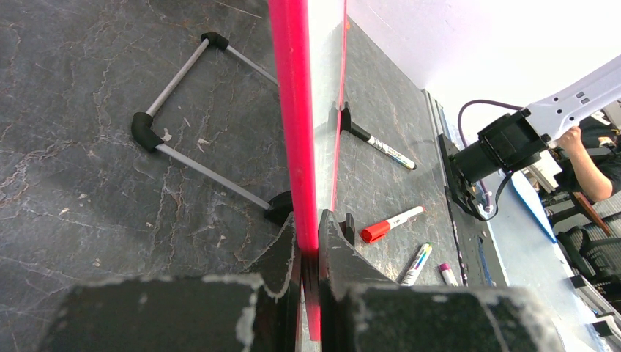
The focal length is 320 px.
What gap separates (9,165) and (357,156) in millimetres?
292

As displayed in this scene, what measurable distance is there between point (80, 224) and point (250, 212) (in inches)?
3.80

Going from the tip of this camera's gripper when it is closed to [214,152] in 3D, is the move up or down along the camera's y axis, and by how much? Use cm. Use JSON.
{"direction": "up", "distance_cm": 3.6}

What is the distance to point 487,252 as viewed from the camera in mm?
480

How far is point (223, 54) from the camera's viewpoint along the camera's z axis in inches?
11.47

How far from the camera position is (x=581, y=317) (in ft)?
2.15

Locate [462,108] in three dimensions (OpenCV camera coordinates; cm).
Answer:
(35.8, -16.8, 77.1)

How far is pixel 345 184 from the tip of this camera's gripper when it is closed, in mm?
172

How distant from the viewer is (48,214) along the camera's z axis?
0.14 meters

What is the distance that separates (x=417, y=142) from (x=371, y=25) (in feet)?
1.13

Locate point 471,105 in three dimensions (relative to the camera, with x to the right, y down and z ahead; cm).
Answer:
(38.3, -17.8, 77.8)

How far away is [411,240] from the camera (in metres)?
0.35

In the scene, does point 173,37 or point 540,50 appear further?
point 540,50

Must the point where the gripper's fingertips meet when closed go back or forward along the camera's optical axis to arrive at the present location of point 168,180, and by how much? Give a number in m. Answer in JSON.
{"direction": "forward", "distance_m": 0.039}

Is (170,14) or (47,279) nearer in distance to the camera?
(47,279)

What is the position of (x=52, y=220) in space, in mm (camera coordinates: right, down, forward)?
(-118, 19, 140)

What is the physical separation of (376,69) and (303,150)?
22.73 inches

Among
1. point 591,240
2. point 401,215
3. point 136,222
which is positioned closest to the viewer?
point 136,222

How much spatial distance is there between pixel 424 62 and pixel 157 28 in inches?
26.10

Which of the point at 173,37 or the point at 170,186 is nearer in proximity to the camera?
the point at 170,186

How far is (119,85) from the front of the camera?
199mm

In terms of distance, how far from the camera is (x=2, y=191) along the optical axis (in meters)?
0.13

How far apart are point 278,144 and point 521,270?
51.1 centimetres

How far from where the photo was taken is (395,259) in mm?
307

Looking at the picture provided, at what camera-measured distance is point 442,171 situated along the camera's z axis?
54.8cm

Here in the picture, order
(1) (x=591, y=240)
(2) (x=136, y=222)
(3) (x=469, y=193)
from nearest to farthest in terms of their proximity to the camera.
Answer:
(2) (x=136, y=222) → (3) (x=469, y=193) → (1) (x=591, y=240)

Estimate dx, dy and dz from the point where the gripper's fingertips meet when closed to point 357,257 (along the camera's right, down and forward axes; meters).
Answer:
(0.014, 0.005, -0.059)
